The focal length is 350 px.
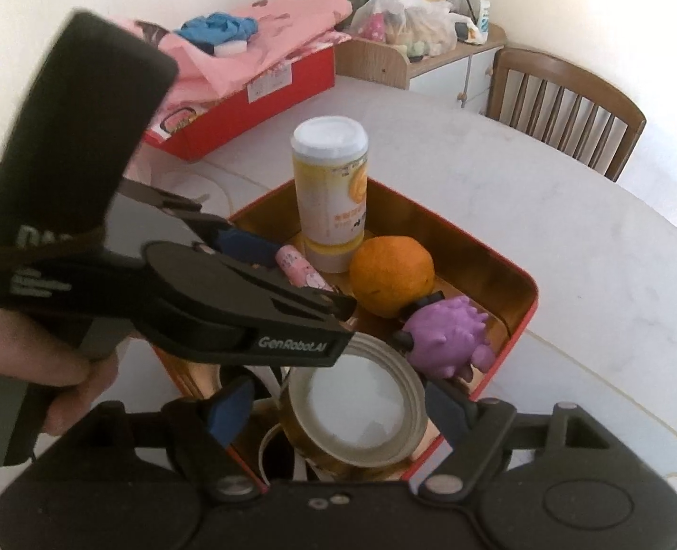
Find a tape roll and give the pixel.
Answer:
(356,409)

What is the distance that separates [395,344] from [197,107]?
261mm

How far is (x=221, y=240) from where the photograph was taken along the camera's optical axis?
19.3cm

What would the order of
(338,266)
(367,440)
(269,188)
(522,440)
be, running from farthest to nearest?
(269,188) > (338,266) > (367,440) > (522,440)

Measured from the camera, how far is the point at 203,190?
1.160 ft

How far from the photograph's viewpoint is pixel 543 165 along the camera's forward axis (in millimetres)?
371

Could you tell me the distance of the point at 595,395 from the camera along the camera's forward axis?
196 millimetres

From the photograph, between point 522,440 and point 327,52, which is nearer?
point 522,440

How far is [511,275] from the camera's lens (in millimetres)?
195

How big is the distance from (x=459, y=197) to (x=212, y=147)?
0.29m

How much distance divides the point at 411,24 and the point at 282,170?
41.5 cm

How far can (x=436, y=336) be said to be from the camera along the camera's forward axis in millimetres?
178

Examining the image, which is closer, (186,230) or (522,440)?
(522,440)

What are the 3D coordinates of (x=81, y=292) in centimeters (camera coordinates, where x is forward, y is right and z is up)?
(7.5, -6.7, -0.3)

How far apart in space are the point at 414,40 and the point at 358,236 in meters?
0.51

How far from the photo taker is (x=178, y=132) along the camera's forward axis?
36.5 centimetres

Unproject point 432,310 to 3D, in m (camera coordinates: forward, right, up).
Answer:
(0.187, 0.051, -0.019)

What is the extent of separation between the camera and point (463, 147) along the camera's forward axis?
0.39 m
